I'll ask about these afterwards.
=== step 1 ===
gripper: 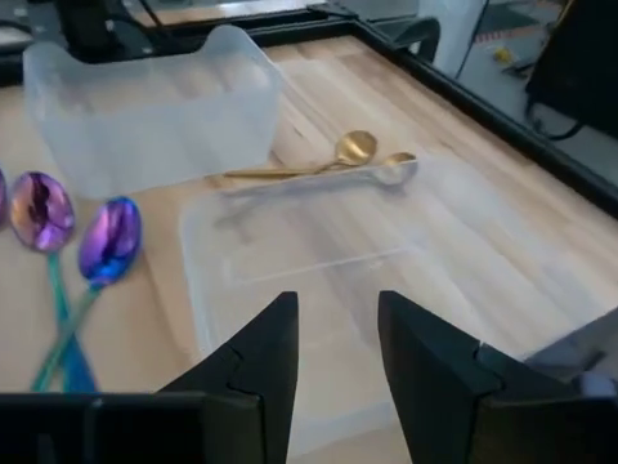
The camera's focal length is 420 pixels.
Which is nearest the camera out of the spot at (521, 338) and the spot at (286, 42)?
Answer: the spot at (521, 338)
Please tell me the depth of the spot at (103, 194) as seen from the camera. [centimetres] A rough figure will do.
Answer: 35 centimeters
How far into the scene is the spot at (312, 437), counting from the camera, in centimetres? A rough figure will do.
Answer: 23 centimeters
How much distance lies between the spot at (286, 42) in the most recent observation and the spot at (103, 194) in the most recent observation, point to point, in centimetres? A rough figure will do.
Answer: 37 centimeters
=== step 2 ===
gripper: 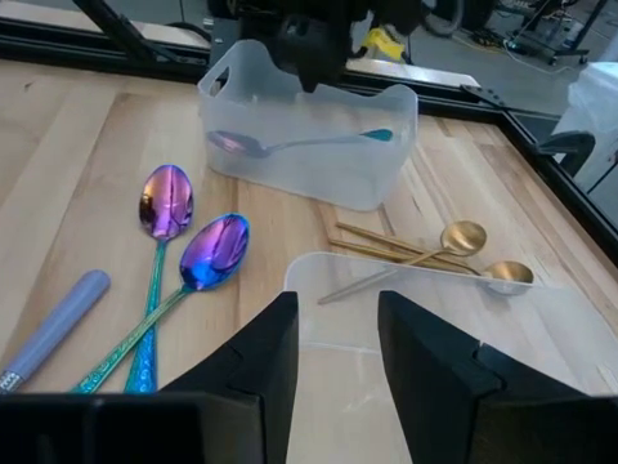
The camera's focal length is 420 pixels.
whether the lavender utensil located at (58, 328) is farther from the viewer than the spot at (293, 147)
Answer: no
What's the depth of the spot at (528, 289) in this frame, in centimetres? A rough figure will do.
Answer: 37 centimeters
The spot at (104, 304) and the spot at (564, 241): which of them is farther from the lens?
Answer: the spot at (564, 241)
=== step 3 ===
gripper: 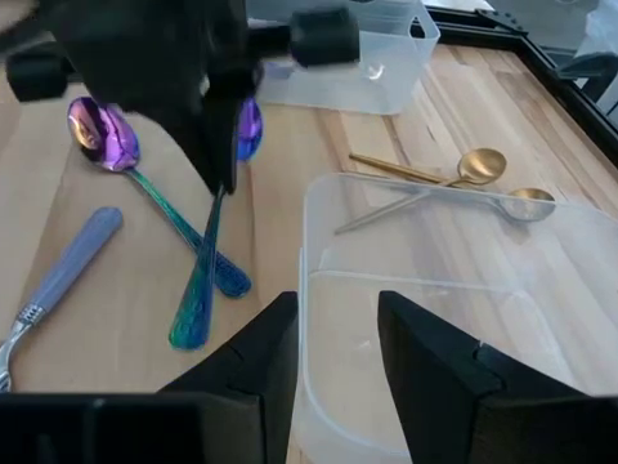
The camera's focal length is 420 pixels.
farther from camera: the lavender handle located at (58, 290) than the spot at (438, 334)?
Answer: yes
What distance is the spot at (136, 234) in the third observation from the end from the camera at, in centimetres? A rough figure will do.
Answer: 30 centimeters
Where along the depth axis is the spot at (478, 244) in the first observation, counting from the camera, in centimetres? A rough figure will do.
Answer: 35 centimeters
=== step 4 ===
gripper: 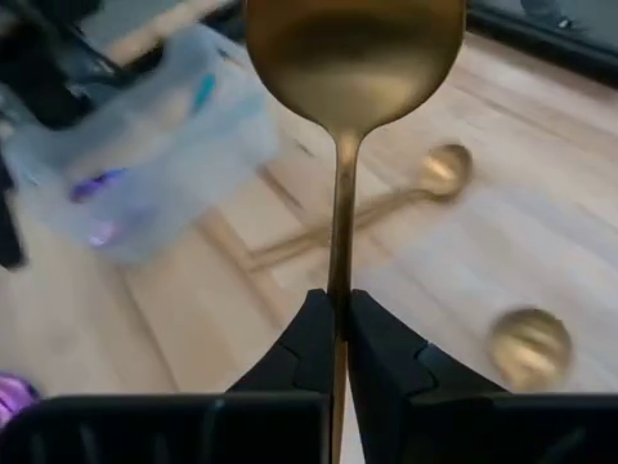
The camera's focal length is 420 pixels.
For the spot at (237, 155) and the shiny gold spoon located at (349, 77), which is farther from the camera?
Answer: the spot at (237, 155)
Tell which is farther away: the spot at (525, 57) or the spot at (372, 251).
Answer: the spot at (525, 57)
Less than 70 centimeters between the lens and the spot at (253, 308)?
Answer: yes
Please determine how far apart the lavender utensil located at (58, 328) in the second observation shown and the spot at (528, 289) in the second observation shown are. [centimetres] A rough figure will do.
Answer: 37 centimeters
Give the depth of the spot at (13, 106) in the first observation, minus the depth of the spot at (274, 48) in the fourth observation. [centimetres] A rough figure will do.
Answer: 34 centimeters
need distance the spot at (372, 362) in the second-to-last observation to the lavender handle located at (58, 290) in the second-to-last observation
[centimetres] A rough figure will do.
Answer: 19 centimeters
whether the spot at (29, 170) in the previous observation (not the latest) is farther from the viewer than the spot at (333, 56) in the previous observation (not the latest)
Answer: yes
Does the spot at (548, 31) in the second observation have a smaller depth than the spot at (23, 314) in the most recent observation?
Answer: no
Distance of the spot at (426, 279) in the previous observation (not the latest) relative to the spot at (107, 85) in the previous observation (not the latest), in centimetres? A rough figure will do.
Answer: 23 centimeters
